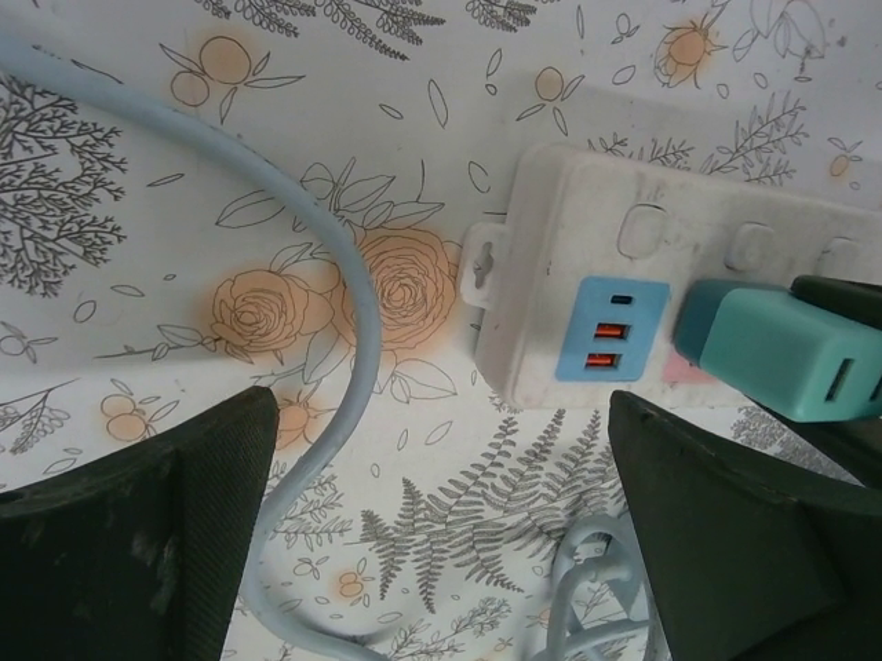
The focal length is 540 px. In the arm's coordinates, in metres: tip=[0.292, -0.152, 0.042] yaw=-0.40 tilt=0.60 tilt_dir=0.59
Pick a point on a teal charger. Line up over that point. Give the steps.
Teal charger: at (801, 358)
Going straight down, the gripper lands at: (405, 351)
Gap right in the image: about 0.082 m
Gap up in the image: about 0.016 m
Image right, in the arm's axes = (cos(yaw), sin(yaw)) = (cos(-0.40), sin(-0.40)) = (0.921, -0.389)
Image up, in the arm's axes = (-sin(yaw), cos(yaw)) = (0.389, 0.921)
Move = gap right * image right + gap up * image up = 0.082 * (0.921, -0.389) + 0.016 * (0.389, 0.921) = (0.082, -0.017) m
Target = tip + move = (0.292, -0.152) + (0.082, -0.017) = (0.374, -0.169) m
Distance to move = sqrt(0.082^2 + (-0.017)^2) = 0.084 m
Already lined up (within 0.02 m)? 0.084 >= 0.02, so no
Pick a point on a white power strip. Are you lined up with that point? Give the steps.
White power strip: at (593, 214)
Going straight down, the gripper lands at: (405, 351)
Gap right in the image: about 0.045 m
Gap up in the image: about 0.047 m
Image right, in the arm's axes = (cos(yaw), sin(yaw)) = (cos(-0.40), sin(-0.40)) = (0.921, -0.389)
Image up, in the arm's axes = (-sin(yaw), cos(yaw)) = (0.389, 0.921)
Move = gap right * image right + gap up * image up = 0.045 * (0.921, -0.389) + 0.047 * (0.389, 0.921) = (0.060, 0.026) m
Target = tip + move = (0.292, -0.152) + (0.060, 0.026) = (0.352, -0.126) m
Distance to move = sqrt(0.060^2 + 0.026^2) = 0.065 m
Lined up (within 0.02 m)? 0.065 >= 0.02, so no
